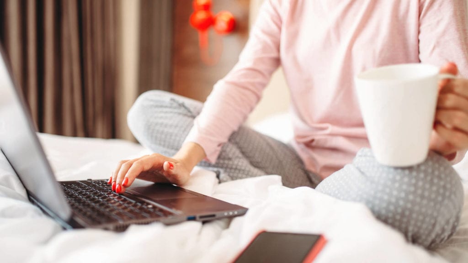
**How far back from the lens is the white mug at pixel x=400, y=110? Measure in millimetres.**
790 millimetres

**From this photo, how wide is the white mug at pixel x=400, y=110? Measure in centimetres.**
9.1 centimetres

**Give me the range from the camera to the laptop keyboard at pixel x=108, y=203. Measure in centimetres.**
95.6 centimetres

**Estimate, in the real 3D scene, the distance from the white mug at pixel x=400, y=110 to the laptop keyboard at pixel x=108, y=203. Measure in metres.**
0.437 metres

